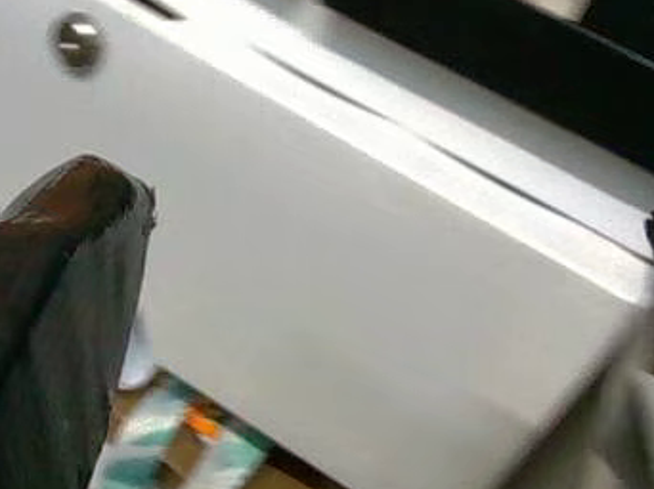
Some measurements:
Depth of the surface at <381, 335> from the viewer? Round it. 28 cm.
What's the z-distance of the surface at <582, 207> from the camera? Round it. 25 cm.
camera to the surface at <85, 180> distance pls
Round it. 9 cm.
